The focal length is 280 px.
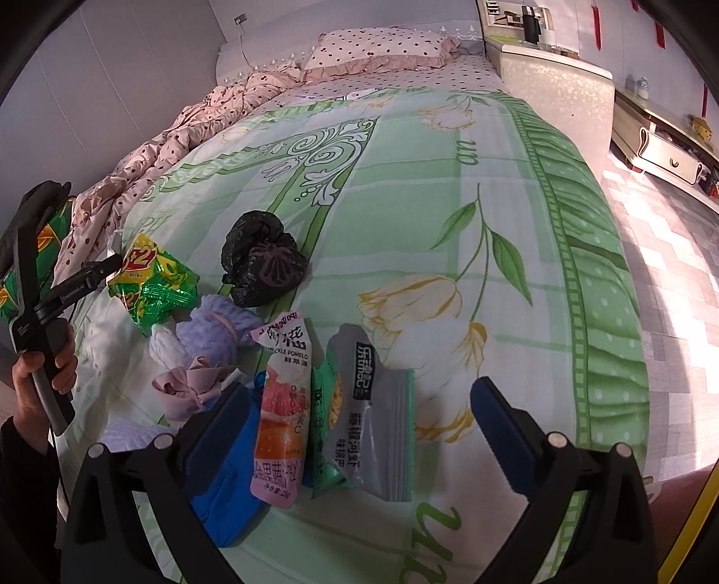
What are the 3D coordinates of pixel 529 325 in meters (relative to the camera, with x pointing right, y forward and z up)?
(0.104, 0.146, -0.012)

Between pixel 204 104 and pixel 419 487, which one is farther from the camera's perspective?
pixel 204 104

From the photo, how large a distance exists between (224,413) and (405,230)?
19.1cm

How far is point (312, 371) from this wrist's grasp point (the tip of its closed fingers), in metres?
0.045

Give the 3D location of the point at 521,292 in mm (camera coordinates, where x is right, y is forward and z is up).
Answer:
(106, 159, 9)

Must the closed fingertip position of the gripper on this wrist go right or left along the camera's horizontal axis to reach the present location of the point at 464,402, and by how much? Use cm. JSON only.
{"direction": "right", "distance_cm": 5.6}

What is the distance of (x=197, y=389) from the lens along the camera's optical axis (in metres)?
0.165

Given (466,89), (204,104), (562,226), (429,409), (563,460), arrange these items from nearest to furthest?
(563,460) < (429,409) < (562,226) < (466,89) < (204,104)

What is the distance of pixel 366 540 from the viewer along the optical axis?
10.6 cm

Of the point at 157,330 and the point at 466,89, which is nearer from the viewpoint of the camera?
the point at 157,330

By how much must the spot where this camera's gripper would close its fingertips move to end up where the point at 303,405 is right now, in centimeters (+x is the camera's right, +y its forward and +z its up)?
(-3.1, 1.1, -1.7)

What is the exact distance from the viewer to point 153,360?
0.782ft

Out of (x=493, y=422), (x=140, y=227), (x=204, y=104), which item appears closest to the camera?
(x=493, y=422)

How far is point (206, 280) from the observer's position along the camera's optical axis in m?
0.283

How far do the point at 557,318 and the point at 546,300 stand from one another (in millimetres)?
15

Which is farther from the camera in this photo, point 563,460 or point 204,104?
point 204,104

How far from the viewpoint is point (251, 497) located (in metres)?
0.124

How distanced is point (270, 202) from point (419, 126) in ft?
0.778

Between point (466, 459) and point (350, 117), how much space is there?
1.772ft

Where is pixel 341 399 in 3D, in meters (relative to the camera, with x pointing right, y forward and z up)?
(-0.007, 0.107, -0.037)

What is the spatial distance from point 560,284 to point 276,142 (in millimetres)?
543

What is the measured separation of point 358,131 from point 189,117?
157.9 centimetres

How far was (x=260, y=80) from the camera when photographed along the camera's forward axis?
1086mm

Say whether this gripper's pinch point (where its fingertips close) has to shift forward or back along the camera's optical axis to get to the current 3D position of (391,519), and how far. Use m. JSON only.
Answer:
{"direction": "back", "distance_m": 0.019}

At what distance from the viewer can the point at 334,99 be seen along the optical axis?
771mm

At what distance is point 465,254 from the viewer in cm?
18.8

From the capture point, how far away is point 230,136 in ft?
1.915
